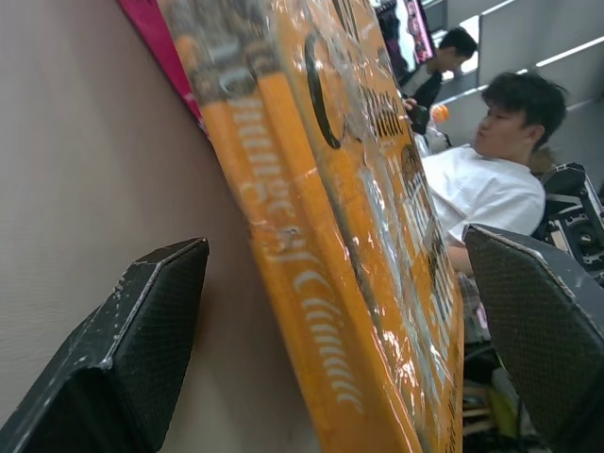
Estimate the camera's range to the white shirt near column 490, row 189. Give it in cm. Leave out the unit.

92.3

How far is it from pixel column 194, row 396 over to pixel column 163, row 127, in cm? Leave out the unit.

8.0

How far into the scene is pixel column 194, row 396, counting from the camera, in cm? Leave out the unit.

8.9

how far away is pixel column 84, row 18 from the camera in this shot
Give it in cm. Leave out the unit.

10.8

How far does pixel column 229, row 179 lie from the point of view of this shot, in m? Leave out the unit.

0.071

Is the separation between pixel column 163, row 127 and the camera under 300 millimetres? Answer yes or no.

Yes

